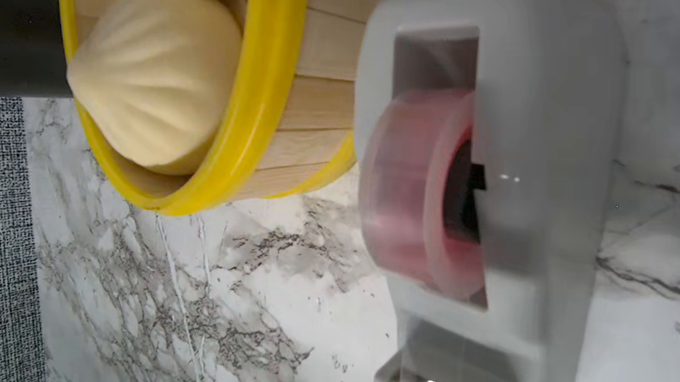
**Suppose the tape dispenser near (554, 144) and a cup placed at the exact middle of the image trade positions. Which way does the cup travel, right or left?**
Right.

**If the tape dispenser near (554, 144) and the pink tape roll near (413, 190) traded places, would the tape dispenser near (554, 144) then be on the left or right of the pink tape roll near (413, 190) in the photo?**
Left.

